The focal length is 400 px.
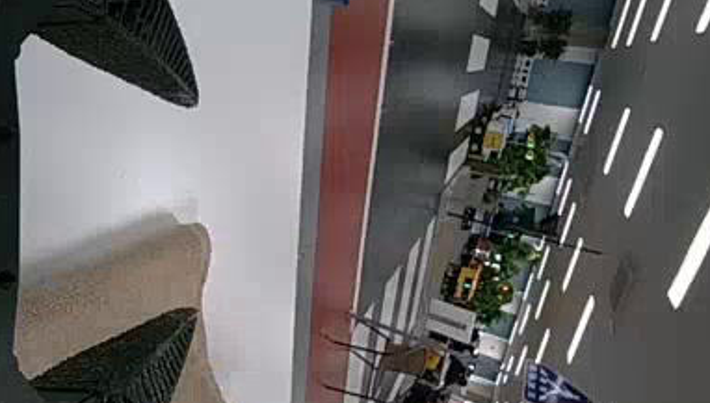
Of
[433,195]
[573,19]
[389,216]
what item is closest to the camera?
[389,216]

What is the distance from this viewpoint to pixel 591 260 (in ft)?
24.23

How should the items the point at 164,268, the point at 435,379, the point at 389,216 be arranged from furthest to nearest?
the point at 435,379
the point at 389,216
the point at 164,268

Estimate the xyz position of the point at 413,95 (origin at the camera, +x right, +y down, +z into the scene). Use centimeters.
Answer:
(58.1, -104.9, 399.5)

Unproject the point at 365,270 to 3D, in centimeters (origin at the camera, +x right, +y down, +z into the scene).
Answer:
(10.1, 67.3, 393.4)

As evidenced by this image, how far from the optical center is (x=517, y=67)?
14.61m

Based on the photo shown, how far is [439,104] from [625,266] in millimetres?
3370

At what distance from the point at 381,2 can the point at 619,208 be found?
5.79 m

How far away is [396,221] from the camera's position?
460.5cm

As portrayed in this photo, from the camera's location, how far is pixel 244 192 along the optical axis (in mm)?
472

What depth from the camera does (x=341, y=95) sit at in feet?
8.26

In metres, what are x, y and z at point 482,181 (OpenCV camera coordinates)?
(3.041, -0.487, 9.594)

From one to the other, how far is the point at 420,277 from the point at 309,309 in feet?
14.21

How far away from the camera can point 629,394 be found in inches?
166.16

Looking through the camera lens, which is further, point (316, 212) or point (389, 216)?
point (389, 216)

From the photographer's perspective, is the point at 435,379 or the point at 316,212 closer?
the point at 316,212

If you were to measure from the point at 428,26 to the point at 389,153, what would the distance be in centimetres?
131.7

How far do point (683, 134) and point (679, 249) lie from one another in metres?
1.56

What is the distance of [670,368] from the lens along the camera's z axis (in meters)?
3.50

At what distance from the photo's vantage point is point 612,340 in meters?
5.22

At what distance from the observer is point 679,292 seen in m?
3.61

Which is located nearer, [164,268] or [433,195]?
[164,268]

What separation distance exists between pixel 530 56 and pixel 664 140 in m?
10.38
